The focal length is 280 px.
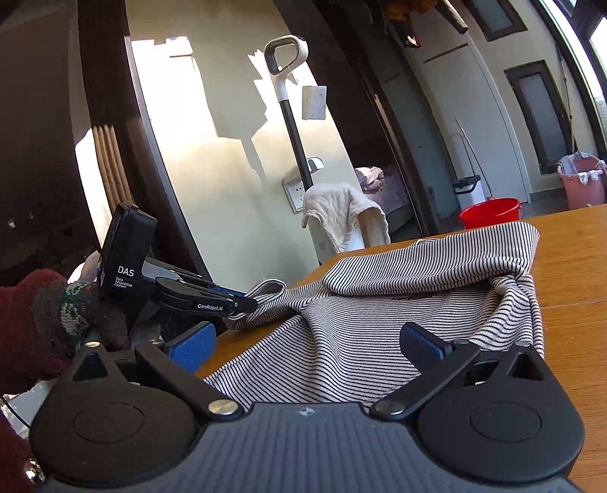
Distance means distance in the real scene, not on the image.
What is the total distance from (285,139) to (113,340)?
881mm

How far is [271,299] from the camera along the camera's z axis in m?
0.368

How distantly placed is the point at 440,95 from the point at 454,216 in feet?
3.689

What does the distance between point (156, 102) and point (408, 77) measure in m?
2.415

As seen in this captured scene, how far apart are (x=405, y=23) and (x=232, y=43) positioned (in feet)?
4.236

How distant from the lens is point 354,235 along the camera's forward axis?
2.338ft

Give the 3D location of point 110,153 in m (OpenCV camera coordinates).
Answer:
(-0.690, -0.363, 0.770)

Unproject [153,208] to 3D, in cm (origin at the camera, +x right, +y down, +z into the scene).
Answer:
(-47.2, -15.0, 77.6)

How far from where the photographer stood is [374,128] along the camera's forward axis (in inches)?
70.03

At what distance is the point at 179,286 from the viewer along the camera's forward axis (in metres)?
0.246

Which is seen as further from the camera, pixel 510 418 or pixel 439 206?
pixel 439 206

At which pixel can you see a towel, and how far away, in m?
(343, 214), 0.678 m

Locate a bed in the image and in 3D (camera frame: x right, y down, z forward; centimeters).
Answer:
(379,186), at (61.6, -60.0, 230.3)

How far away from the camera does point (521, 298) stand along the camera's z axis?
172 millimetres

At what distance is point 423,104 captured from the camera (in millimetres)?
2191

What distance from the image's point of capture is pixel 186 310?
0.775 ft

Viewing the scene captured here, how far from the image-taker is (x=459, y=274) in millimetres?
250

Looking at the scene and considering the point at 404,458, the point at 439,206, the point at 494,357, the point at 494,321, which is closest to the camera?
the point at 404,458

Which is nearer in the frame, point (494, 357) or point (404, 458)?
point (404, 458)
